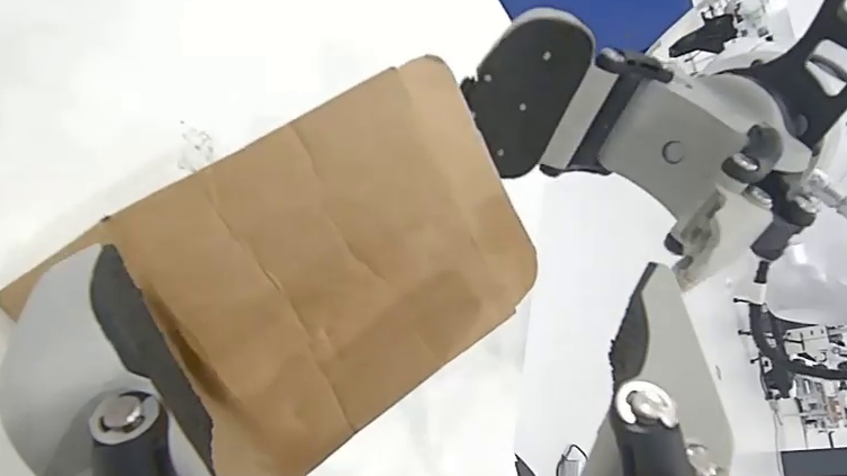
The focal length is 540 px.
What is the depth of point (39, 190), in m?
0.177
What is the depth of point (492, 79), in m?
0.190
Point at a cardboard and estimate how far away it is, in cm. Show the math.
Pixel: (327, 265)
Opposite edges: (212, 164), (354, 432)
Apparent span = √((354 − 212)² + (432 − 164)²) = 303 px
True span ≈ 7.7 cm
Depth = focal length × true span / apparent span = 540 × 7.7 / 303 = 13.7 cm
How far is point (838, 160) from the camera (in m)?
0.259
